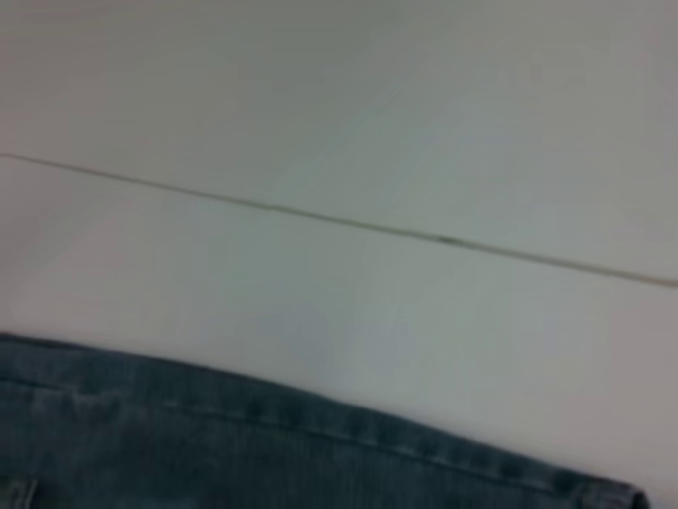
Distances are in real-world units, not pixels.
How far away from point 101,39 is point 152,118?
6.08 inches

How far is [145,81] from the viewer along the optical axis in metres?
0.537

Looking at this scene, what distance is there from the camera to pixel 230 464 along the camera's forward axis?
31.0cm

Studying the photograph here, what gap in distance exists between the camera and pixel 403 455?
290mm

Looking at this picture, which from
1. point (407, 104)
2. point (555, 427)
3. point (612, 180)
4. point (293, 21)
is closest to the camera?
point (555, 427)

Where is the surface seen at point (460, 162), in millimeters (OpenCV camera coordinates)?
(70, -57, 395)

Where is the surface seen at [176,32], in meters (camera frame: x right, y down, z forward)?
(-0.151, -0.199, 0.575)

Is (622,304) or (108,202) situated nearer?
(622,304)

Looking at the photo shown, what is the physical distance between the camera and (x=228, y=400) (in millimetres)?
326

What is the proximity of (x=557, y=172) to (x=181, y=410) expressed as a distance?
24.6 centimetres

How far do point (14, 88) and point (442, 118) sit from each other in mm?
399

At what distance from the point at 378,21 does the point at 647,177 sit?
256mm

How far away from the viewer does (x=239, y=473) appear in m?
0.307

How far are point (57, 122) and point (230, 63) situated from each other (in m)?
0.148

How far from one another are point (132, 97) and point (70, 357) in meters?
0.248

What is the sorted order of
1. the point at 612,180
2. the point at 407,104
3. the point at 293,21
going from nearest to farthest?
the point at 612,180 → the point at 407,104 → the point at 293,21

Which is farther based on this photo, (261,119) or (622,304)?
(261,119)

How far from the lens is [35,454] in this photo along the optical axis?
337 millimetres

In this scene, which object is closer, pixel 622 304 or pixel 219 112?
pixel 622 304

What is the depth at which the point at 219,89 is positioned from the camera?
1.654 feet

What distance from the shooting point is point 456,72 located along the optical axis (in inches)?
17.80

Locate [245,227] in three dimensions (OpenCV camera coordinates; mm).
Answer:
(-63, -18, 402)

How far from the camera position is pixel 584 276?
32.4 centimetres
